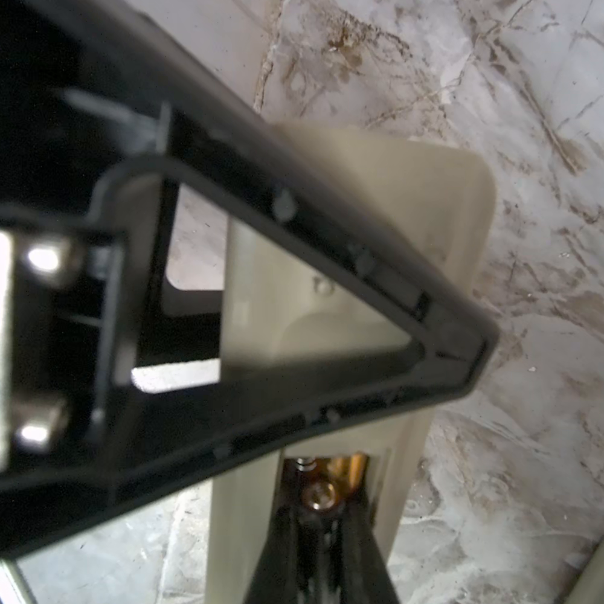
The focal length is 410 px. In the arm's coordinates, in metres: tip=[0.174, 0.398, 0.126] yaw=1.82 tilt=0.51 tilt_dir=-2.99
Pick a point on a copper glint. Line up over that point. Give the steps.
Copper glint: at (354, 469)
Where the gripper would land: (314, 526)
Error right in the image ≈ 0.008 m
Error up in the image ≈ 0.015 m
Image right, in the arm's axes = (cos(yaw), sin(yaw)) = (cos(1.82), sin(1.82)) = (-0.247, 0.969)
Image up, in the arm's axes = (-sin(yaw), cos(yaw)) = (-0.969, -0.247)
Move = error right × image right + error up × image up = 0.008 × (-0.247, 0.969) + 0.015 × (-0.969, -0.247) = (-0.017, 0.004) m
Goal = tip + move = (0.174, 0.398) + (-0.017, 0.004) = (0.157, 0.402) m
Length of the move = √((-0.017)² + 0.004²) = 0.017 m
Lined up already (within 0.02 m)? 0.017 < 0.02, so yes
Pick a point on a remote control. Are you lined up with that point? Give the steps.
Remote control: at (445, 212)
Where the gripper would land: (314, 526)
Error right in the image ≈ 0.020 m
Error up in the image ≈ 0.062 m
Image right, in the arm's axes = (cos(yaw), sin(yaw)) = (cos(1.82), sin(1.82)) = (-0.247, 0.969)
Image up, in the arm's axes = (-sin(yaw), cos(yaw)) = (-0.969, -0.247)
Move = error right × image right + error up × image up = 0.020 × (-0.247, 0.969) + 0.062 × (-0.969, -0.247) = (-0.065, 0.004) m
Goal = tip + move = (0.174, 0.398) + (-0.065, 0.004) = (0.109, 0.402) m
Length of the move = √((-0.065)² + 0.004²) = 0.065 m
Lined up (within 0.02 m)? 0.065 ≥ 0.02, so no
